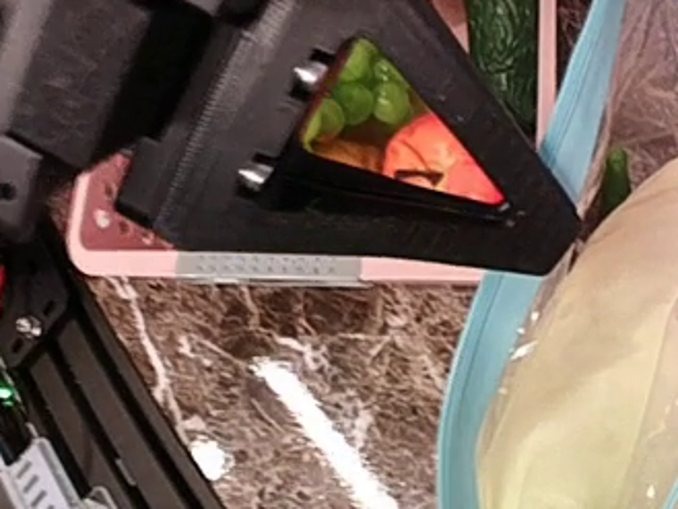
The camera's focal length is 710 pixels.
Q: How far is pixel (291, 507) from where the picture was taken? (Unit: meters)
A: 0.322 meters
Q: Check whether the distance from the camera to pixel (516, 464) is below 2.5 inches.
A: nope
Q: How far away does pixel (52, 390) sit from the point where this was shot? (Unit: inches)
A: 15.8 inches
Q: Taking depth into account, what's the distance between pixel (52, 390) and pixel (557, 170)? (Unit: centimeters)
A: 35.5 centimeters
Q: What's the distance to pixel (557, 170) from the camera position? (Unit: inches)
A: 5.4 inches
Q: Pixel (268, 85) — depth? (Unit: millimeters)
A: 117 millimeters
